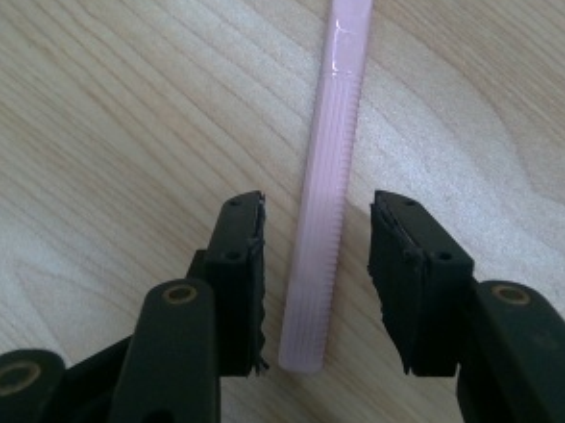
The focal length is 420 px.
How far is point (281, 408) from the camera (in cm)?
12.4
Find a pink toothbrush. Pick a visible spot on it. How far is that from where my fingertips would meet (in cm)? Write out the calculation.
Where the fingertips would meet: at (314, 233), depth ≈ 11.2 cm
Pink toothbrush: at (306, 320), depth ≈ 12.3 cm
Ahead = object depth − fingertip depth = 12.3 − 11.2 = 1.1 cm
Right of the fingertips ≈ -0.1 cm
Down from the fingertips ≈ 2.6 cm
Distance = √(ahead² + right² + down²) = √(1.1² + (-0.1)² + 2.6²) = 2.8 cm
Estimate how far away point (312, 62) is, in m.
0.128
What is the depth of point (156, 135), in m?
0.131
